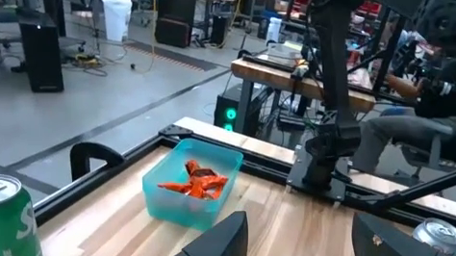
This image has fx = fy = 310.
To push the green can at <0, 232> off the nearer of the photo's left and right edges, which side of it do I poke, left or right?

right

If the green can at <0, 232> is going to bump into the silver can at <438, 234> by moving sideways, it has to move which way in the picture, left or right?

right

Rotating the image by a half turn, which half holds the silver can at <438, 234>, left or right?

left

